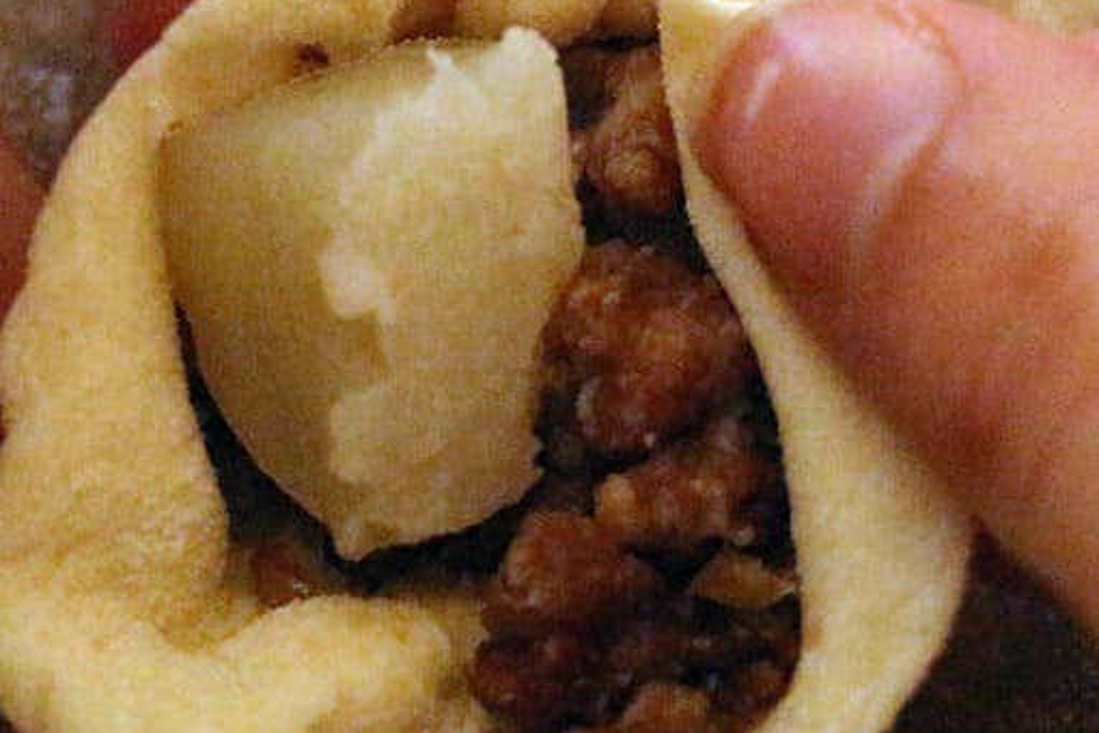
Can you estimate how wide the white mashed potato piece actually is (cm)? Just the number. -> 2.1
